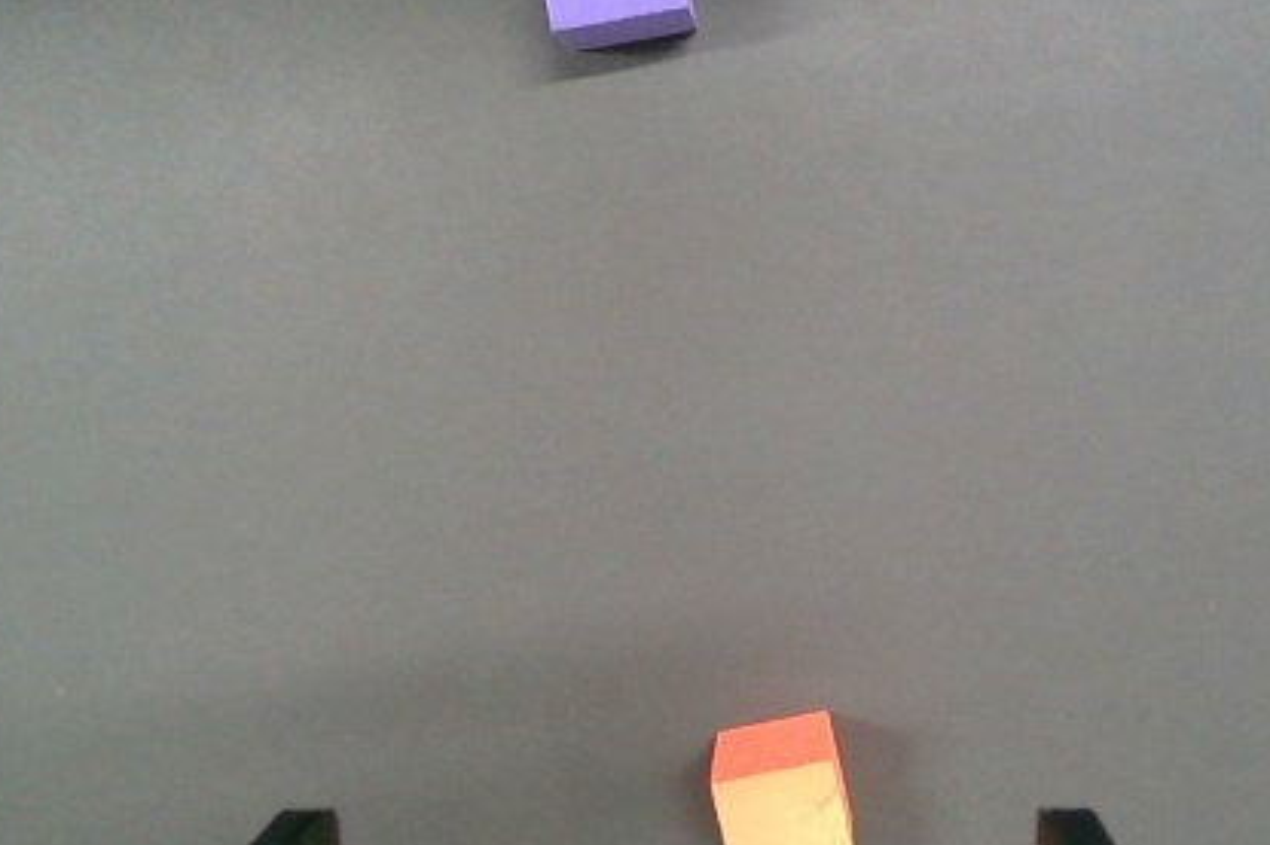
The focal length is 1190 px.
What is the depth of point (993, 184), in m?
0.575
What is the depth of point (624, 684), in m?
0.625
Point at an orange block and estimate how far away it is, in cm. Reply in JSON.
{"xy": [780, 773], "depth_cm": 57.2}
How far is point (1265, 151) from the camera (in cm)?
56.8
